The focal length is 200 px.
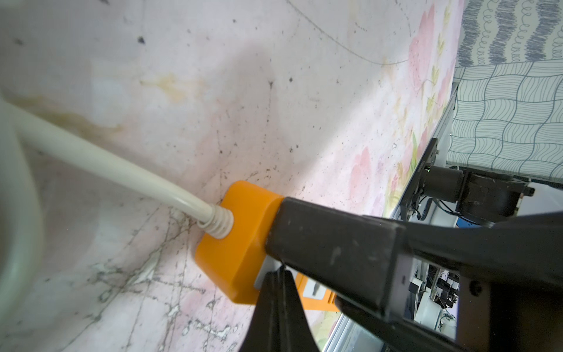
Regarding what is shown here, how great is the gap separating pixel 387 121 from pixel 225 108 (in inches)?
8.85

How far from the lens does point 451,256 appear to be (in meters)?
0.094

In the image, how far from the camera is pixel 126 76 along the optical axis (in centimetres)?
6.8

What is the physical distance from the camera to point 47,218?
2.49 inches

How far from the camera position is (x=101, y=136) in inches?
2.66

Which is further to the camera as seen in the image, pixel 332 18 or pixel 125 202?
pixel 332 18

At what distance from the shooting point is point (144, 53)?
70 millimetres

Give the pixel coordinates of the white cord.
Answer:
[106,165]

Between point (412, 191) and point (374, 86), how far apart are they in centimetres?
27.8

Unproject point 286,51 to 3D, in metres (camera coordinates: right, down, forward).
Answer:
(0.005, -0.065, 0.114)

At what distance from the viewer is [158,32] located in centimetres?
7.2

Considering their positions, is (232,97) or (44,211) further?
(232,97)

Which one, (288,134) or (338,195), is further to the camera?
(338,195)

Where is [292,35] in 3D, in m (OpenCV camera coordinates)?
(0.009, -0.074, 0.114)

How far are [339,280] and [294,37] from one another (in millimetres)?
120

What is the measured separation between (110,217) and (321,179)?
0.464 feet

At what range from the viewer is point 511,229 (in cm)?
9.1

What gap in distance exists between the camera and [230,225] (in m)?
0.096
